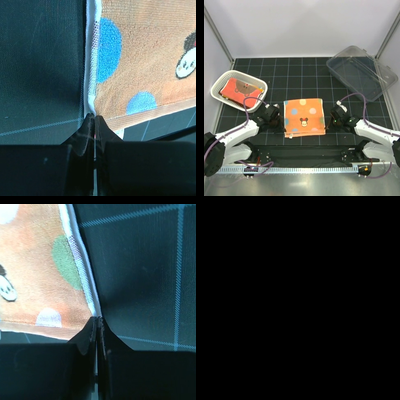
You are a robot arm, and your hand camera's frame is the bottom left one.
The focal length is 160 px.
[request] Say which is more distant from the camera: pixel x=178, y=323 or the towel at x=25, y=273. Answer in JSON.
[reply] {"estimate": "towel at x=25, y=273"}
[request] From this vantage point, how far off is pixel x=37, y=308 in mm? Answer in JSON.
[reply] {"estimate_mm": 193}
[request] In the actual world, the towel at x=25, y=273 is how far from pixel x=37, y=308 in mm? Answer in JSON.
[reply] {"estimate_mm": 44}
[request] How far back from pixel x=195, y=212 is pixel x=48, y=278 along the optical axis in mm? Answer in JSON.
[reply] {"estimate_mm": 69}
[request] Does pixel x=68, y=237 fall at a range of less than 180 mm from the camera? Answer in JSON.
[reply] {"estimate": true}
